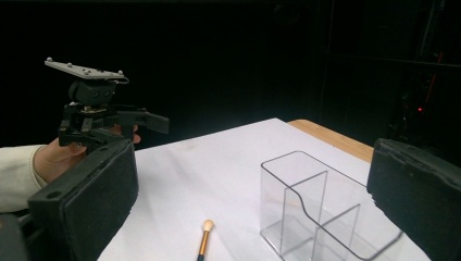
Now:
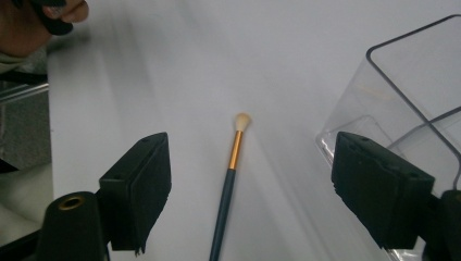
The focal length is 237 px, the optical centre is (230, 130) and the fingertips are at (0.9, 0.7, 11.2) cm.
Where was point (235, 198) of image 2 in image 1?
out of view
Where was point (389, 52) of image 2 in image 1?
[275, 166]
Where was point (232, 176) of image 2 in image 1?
[201, 259]
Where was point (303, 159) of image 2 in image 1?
[252, 246]
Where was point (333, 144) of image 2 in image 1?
[269, 233]
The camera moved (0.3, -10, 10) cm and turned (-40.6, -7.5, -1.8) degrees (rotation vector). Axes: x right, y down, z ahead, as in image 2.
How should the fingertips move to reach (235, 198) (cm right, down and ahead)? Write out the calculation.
In image 1: out of view, so can't triangulate
Depth ≈ 19.0 cm
Right of the camera = (x − centre x) × depth ÷ focal length = (235 − 230) × 19.0 ÷ 237 = 0.4 cm
Down from the camera = (y − centre y) × depth ÷ focal length = (198 − 130) × 19.0 ÷ 237 = 5.5 cm
Offset = (right, down, depth) − fingertips = (0.4, 5.5, 19.0) − (0.9, 0.7, 11.2) = (-0.5, 4.8, 7.8) cm
Would closing now pinch that exact spot? no
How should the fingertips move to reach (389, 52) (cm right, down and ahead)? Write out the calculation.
In image 1: (275, 166)
Lens distortion: small
With the camera's turn undone = (275, 166) rotated by (40.6, 7.5, 1.8) degrees = (322, -18)
Parallax in y = -18 − 52 = -70 px
Pixels from centre = -18 − 130 = -148 px
Depth = (focal length × move down − pixels from centre × move ahead) ÷ parallax = (237 × (-10) − (-148) × 10) ÷ (-70) = (-2370 − (-1480)) ÷ (-70) = -890 ÷ (-70) = 12.7 cm
Right of the camera = (x − centre x) × depth ÷ focal length = (389 − 230) × 12.7 ÷ 237 = 8.5 cm
Down from the camera = (y − centre y) × depth ÷ focal length = (52 − 130) × 12.7 ÷ 237 = -4.2 cm
Offset = (right, down, depth) − fingertips = (8.5, -4.2, 12.7) − (0.9, 0.7, 11.2) = (7.6, -4.9, 1.5) cm
Would closing now pinch that exact spot? no
